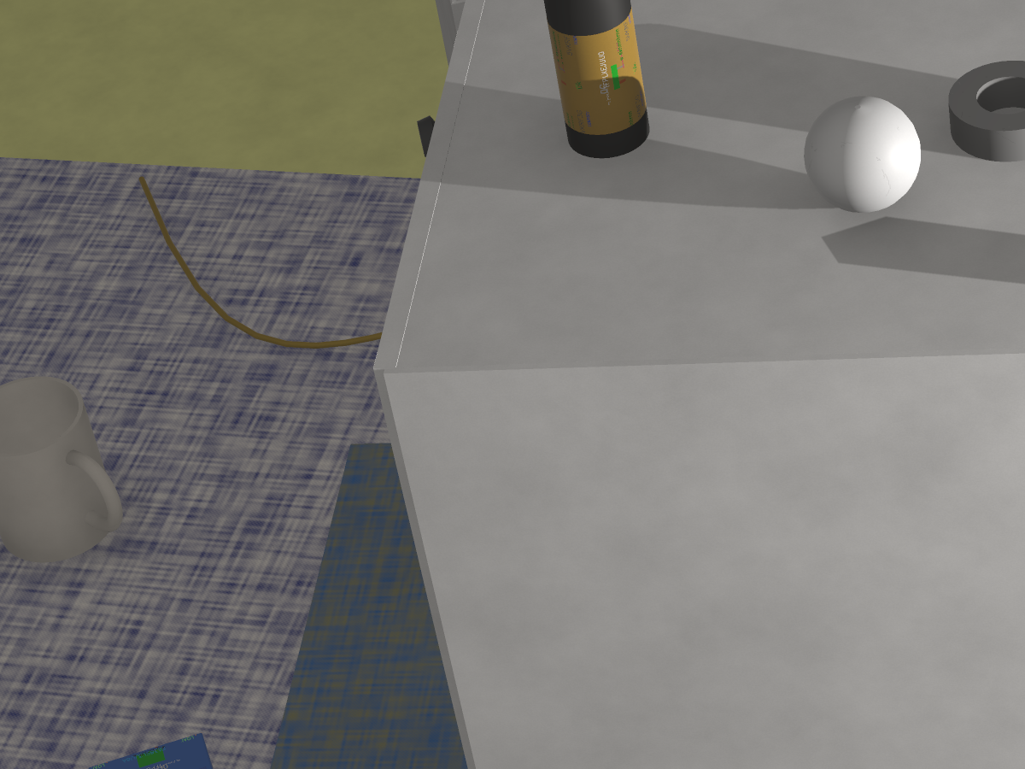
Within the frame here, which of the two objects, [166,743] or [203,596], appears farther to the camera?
[203,596]

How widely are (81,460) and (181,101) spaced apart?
1.744 metres

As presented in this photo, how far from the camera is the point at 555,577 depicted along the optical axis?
156.5 centimetres

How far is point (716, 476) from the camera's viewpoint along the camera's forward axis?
1.506m

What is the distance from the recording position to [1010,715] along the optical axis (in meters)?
1.588

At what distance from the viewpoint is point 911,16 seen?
1.650 meters

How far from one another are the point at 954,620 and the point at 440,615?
0.856ft

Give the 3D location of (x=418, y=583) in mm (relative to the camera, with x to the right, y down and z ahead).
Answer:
(-62, 130, 2033)

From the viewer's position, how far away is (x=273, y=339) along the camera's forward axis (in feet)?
7.379

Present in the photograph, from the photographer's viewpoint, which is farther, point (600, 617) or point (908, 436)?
point (600, 617)

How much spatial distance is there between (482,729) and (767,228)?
31.7cm

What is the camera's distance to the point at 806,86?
1616 mm

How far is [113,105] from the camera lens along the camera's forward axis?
3.763 meters

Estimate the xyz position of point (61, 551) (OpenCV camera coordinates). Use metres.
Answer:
(-0.305, 0.113, 2.102)

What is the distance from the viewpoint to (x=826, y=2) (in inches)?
65.84

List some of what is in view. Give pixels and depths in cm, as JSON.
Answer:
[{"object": "mug", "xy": [51, 473], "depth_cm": 206.2}]

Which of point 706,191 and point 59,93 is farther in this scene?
point 59,93

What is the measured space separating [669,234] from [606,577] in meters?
0.175
